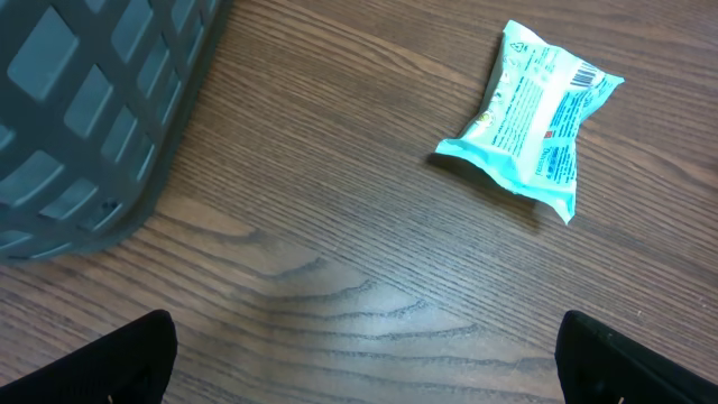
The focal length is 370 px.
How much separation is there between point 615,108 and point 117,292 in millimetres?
342

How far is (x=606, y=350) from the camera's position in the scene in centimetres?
7.0

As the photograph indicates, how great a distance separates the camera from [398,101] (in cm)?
24.7

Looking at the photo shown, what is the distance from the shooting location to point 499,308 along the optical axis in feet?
0.68

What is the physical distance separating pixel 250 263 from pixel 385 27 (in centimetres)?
19.2

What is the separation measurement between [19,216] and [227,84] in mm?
152

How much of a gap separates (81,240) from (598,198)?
11.24 inches

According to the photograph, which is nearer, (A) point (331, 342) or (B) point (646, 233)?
(A) point (331, 342)

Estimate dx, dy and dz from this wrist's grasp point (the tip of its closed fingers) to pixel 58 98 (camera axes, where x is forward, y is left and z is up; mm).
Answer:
(8, 86, 64)

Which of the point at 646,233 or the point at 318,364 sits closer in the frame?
the point at 318,364

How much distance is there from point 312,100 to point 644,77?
0.826 feet

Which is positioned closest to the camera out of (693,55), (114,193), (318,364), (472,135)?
(114,193)

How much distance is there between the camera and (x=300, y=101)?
0.24m

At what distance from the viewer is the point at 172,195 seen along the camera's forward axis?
8.30 inches

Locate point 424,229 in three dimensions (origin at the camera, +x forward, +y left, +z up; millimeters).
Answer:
(218, -38, -16)

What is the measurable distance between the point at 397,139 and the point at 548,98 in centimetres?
9.7

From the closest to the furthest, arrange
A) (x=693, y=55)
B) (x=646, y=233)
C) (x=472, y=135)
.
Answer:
(x=472, y=135) < (x=646, y=233) < (x=693, y=55)

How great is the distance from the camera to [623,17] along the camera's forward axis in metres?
0.29

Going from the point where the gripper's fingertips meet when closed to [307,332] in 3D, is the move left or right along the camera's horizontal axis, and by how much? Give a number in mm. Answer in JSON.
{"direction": "left", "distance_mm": 27}

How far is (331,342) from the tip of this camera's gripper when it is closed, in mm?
106

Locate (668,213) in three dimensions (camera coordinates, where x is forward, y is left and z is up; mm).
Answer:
(236, -201, -7)

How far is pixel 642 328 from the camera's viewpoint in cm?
20.9

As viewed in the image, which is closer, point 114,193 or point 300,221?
point 114,193

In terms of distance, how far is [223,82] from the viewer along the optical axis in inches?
9.42

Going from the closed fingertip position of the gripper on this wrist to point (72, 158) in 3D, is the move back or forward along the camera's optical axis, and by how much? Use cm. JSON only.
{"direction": "forward", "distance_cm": 2.1}

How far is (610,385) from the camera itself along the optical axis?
68 millimetres

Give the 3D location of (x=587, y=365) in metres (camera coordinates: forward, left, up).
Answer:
(0.075, -0.047, -0.034)
